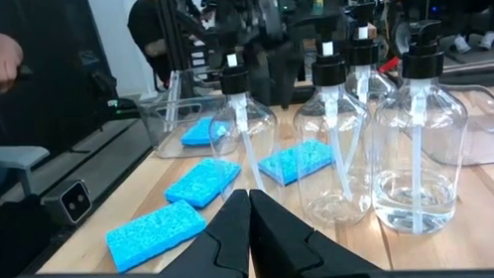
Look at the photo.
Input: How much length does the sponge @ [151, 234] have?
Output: About 10.2 cm
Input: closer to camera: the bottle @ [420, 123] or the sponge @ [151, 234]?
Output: The bottle
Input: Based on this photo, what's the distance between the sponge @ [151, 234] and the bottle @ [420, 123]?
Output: About 28.0 cm
